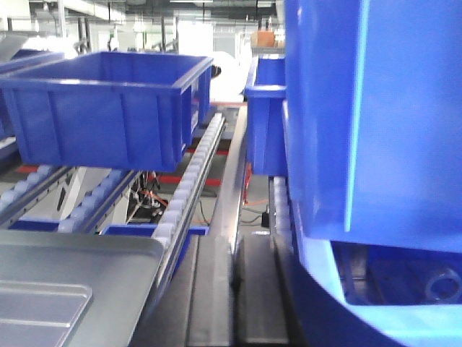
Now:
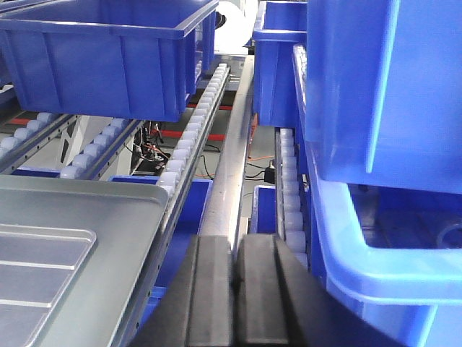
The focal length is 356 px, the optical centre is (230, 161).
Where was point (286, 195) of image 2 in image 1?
hidden
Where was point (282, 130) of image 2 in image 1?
[275, 178]
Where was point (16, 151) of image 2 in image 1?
[16, 204]
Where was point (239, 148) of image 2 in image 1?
[233, 198]
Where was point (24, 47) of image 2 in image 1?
[29, 104]
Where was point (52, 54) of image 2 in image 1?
[55, 111]
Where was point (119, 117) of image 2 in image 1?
[117, 168]
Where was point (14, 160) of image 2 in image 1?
[13, 213]
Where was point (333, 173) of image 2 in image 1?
[316, 230]
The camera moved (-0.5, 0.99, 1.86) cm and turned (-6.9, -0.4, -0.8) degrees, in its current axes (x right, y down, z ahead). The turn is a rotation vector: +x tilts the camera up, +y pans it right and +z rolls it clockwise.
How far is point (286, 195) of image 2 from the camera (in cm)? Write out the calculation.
In image 1: hidden, so can't triangulate
Depth ≈ 45.7 cm
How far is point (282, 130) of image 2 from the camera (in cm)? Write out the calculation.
In image 1: (275, 178)
Lens distortion: small
With the camera's turn undone = (275, 178) rotated by (6.9, 0.4, 0.8) degrees = (278, 136)
Shift in y = 136 - 130 = 6 px, too small to triangulate
Depth ≈ 63.7 cm
